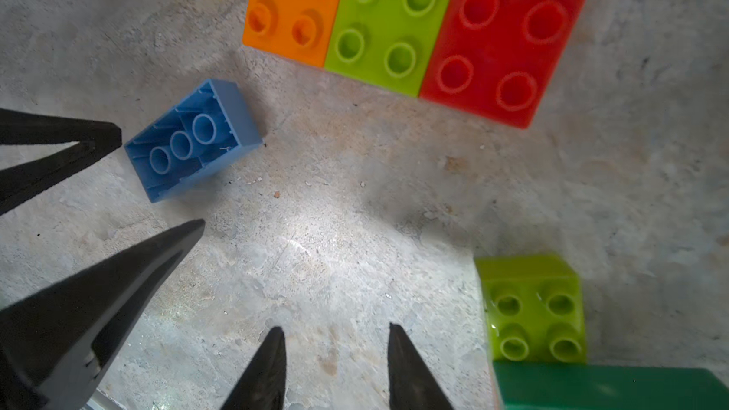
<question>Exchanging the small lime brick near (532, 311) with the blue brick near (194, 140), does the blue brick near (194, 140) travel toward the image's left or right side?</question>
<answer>right</answer>
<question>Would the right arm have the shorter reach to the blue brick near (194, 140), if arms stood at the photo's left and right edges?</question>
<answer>no</answer>
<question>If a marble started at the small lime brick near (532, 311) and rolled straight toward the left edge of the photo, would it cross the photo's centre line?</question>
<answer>yes</answer>
